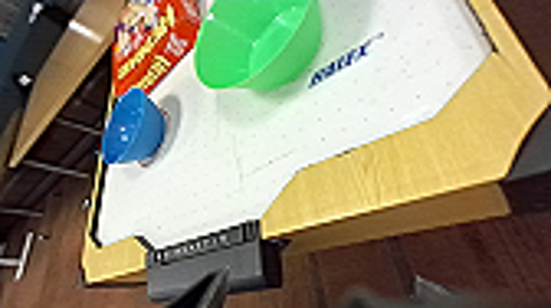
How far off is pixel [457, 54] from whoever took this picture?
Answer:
Pixel [457, 54] sits 0.249 m from the camera.
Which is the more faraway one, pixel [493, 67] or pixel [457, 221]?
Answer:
As for pixel [493, 67] and pixel [457, 221], the farther away is pixel [457, 221].
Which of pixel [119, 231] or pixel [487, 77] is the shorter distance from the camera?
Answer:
In the depth comparison of pixel [119, 231] and pixel [487, 77], the closer one is pixel [487, 77].
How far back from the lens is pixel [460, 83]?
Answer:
The picture puts pixel [460, 83] at a depth of 0.238 m.
